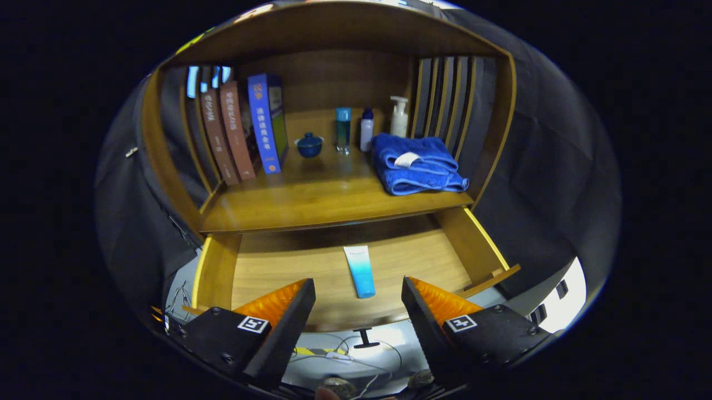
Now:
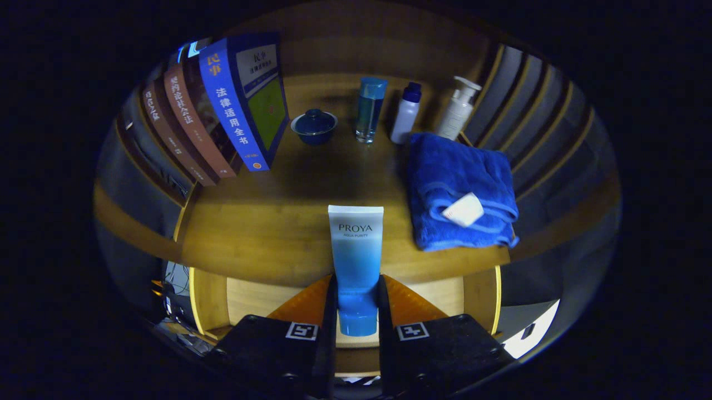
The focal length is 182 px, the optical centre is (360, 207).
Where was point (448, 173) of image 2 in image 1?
[394, 147]
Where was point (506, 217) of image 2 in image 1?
[447, 166]
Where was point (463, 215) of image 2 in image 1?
[406, 159]
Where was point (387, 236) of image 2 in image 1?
[367, 190]
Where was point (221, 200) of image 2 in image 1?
[245, 189]
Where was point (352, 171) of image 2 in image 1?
[337, 166]
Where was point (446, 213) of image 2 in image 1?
[396, 162]
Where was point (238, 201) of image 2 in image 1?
[259, 188]
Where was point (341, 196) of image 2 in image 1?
[333, 178]
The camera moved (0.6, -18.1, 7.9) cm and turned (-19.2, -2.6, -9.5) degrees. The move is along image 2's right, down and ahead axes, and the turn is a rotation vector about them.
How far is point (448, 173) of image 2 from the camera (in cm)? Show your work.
Match in image 1: (394, 147)
Lens distortion: too large to triangulate
Depth ≈ 19.2 cm
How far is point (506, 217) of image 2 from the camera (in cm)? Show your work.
Match in image 1: (447, 166)
Lens distortion: too large to triangulate
Depth ≈ 20.0 cm
